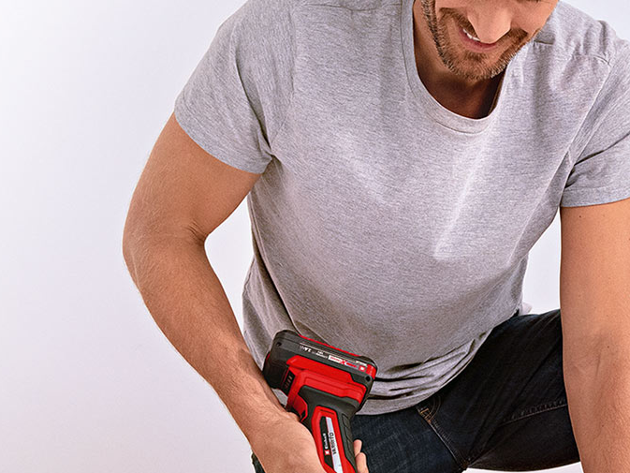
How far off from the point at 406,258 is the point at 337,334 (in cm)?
17

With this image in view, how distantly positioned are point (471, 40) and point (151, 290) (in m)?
0.50

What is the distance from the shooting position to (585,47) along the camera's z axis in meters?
1.42

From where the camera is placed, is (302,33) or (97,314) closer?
(302,33)

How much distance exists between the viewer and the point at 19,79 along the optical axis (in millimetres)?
2015

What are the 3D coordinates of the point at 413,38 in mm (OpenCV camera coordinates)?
(122, -242, 1395)

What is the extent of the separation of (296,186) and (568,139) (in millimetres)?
348

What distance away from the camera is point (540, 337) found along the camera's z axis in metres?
1.53

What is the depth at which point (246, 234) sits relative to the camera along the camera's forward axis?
6.63ft

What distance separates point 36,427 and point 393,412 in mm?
766

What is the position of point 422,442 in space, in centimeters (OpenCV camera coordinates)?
(15, 29, 156)

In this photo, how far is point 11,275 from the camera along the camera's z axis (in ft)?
6.72

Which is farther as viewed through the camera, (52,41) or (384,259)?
(52,41)

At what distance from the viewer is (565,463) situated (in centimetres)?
151

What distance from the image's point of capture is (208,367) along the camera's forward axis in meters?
1.36

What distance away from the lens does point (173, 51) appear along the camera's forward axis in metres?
2.01

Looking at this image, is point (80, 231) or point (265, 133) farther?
point (80, 231)

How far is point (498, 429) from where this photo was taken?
156cm

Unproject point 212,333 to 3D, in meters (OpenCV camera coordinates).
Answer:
(-0.12, 0.12, 1.37)

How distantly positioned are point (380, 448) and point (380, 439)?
13 mm

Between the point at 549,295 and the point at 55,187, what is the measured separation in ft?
2.89
